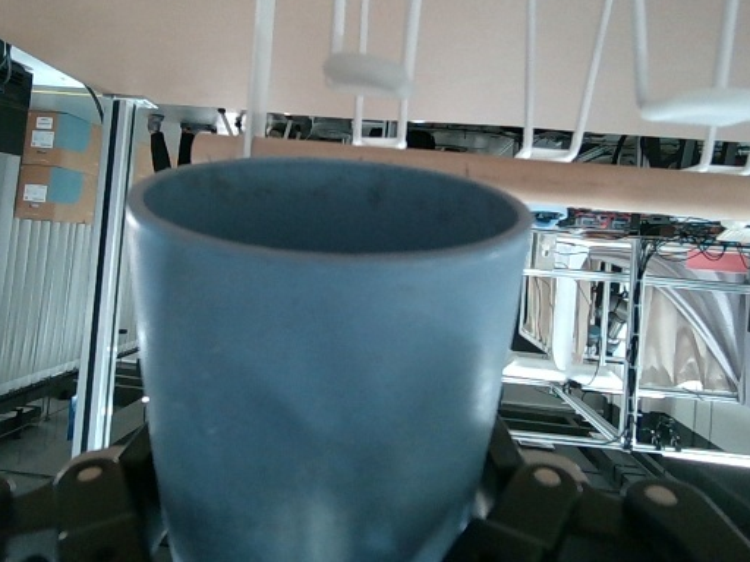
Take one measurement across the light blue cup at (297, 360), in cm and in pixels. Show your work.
True span ~ 6.4 cm
Endpoints: (142, 360), (504, 360)
Apparent span = 504 - 142 = 362 px
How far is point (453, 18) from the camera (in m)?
0.47
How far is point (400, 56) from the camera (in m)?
0.58
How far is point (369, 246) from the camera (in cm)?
14.4
